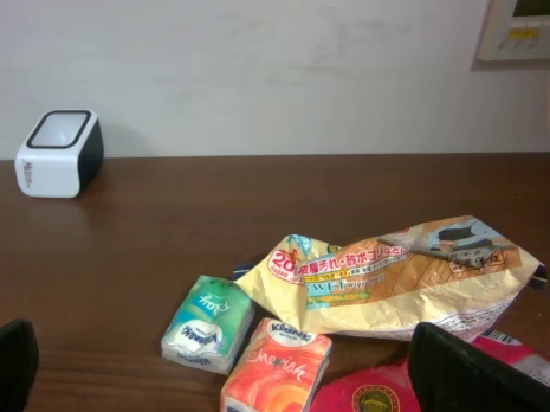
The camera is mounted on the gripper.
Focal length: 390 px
### How wide do my fingers need to spread to hold the snack packet at pixel 441,272?
Roughly 6.7 cm

### How long would the snack packet at pixel 441,272 be if I held it up to a ruler?
Roughly 17.2 cm

### Estimate how far from the lens the snack packet at pixel 441,272 is.
Roughly 21.8 cm

